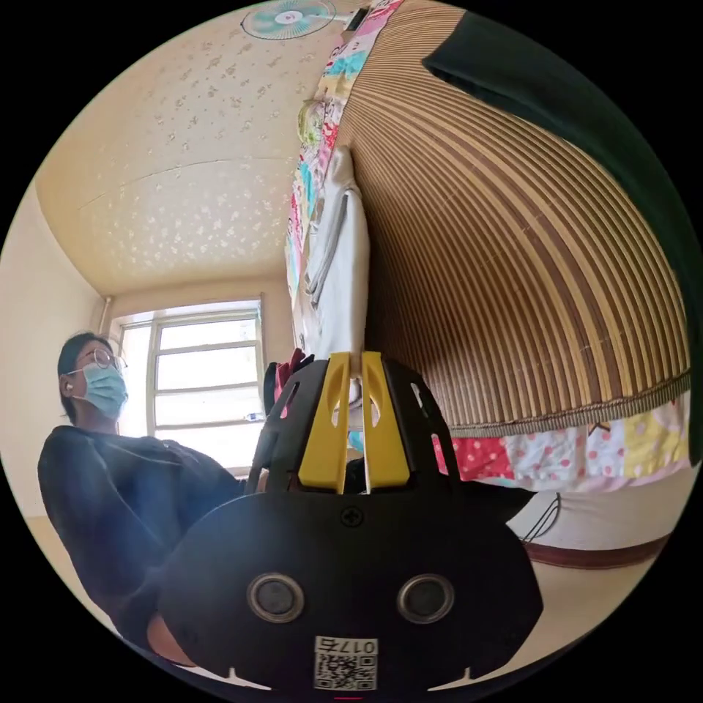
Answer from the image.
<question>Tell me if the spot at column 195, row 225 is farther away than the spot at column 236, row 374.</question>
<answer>nope</answer>
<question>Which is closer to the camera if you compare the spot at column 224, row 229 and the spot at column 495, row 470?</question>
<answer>the spot at column 495, row 470</answer>
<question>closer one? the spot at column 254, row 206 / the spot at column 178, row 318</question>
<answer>the spot at column 254, row 206</answer>
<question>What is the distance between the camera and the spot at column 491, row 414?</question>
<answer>approx. 0.15 metres</answer>
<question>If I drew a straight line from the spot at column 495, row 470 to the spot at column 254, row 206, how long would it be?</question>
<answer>approx. 2.09 metres</answer>
